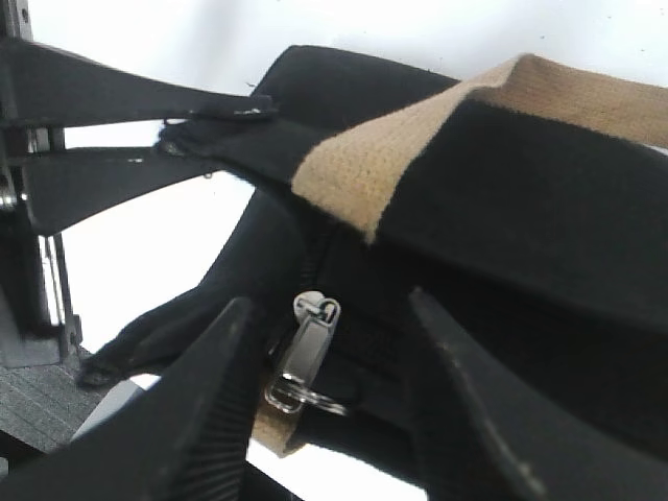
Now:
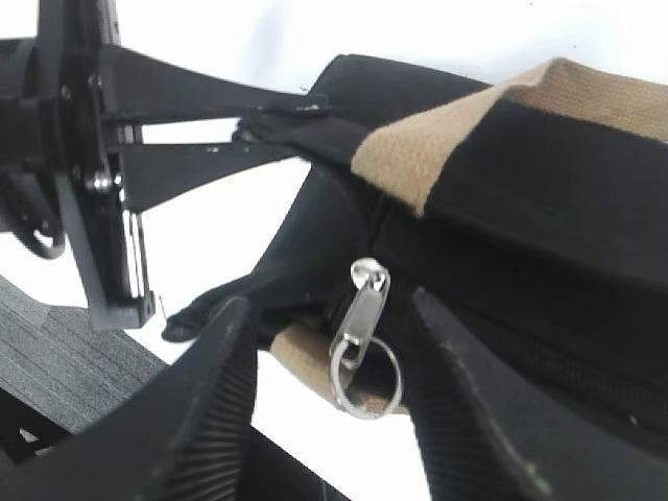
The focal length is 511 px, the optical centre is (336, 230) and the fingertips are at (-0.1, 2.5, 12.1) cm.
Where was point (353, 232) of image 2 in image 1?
[296, 262]
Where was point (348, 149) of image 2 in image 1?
[288, 166]
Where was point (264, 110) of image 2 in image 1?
[196, 114]
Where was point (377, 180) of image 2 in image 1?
[322, 202]
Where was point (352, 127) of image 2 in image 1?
[299, 135]
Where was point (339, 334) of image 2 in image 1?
[278, 373]
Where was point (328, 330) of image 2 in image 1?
[270, 366]
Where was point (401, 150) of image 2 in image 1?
[349, 168]
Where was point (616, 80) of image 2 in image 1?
[585, 77]
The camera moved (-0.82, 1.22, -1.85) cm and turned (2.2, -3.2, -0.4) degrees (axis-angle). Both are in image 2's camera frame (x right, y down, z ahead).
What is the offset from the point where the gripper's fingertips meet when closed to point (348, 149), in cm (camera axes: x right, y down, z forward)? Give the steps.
In image 1: (288, 166)
Lens distortion: small
Corrected for the turn = (288, 166) rotated by (-2.2, 3.2, 0.4) degrees = (317, 186)
Disparity in y = 186 − 149 = 37 px
Pixels from centre = 186 − 230 = -44 px
Depth = (focal length × move down − pixels from centre × move ahead) / disparity = (511 × 1.22 − (-44) × (-1.85)) / 37 = (623.42 − 81.4) / 37 = 542.02 / 37 = 14.6 cm
Right of the camera = (x − centre x) × depth / focal length = (348 − 336) × 14.6 / 511 = 0.3 cm
Down from the camera = (y − centre y) × depth / focal length = (149 − 230) × 14.6 / 511 = -2.3 cm
From the fingertips = (right, down, depth) − fingertips = (0.3, -2.3, 14.6) − (-0.1, 2.5, 12.1) = (0.4, -4.8, 2.5) cm
Between the fingers? no
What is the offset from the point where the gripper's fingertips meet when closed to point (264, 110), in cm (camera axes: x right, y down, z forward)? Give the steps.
In image 1: (196, 114)
Lens distortion: small
Corrected for the turn = (196, 114) rotated by (-2.2, 3.2, 0.4) degrees = (228, 135)
Disparity in x = 228 − 264 = -36 px
Pixels from centre = 228 − 336 = -108 px
Depth = (focal length × move right − pixels from centre × move ahead) / disparity = (511 × (-0.82) − (-108) × (-1.85)) / (-36) = (-419.02 − 199.8) / (-36) = -618.82 / (-36) = 17.2 cm
Right of the camera = (x − centre x) × depth / focal length = (264 − 336) × 17.2 / 511 = -2.4 cm
Down from the camera = (y − centre y) × depth / focal length = (110 − 230) × 17.2 / 511 = -4.0 cm
From the fingertips = (right, down, depth) − fingertips = (-2.4, -4.0, 17.2) − (-0.1, 2.5, 12.1) = (-2.3, -6.5, 5.1) cm
Between the fingers? no
